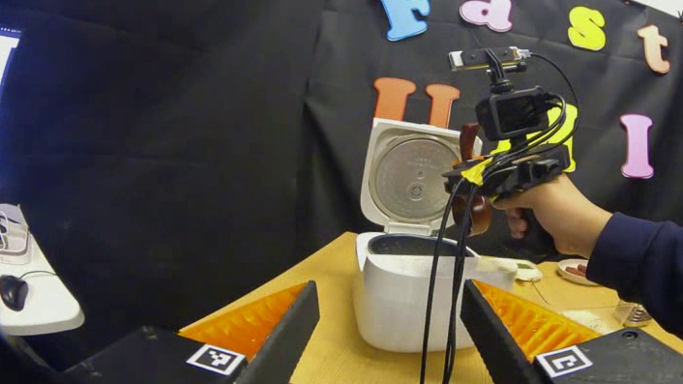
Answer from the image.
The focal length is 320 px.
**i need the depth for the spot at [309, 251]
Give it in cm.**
118.7

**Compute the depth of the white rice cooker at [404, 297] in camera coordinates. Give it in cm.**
36.8

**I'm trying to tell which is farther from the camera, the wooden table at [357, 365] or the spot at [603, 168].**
spot at [603, 168]

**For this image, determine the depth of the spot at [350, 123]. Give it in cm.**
107.4

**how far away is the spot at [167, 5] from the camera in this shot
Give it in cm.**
53.7

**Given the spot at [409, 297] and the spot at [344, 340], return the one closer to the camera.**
spot at [409, 297]

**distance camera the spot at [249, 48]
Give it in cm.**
81.6

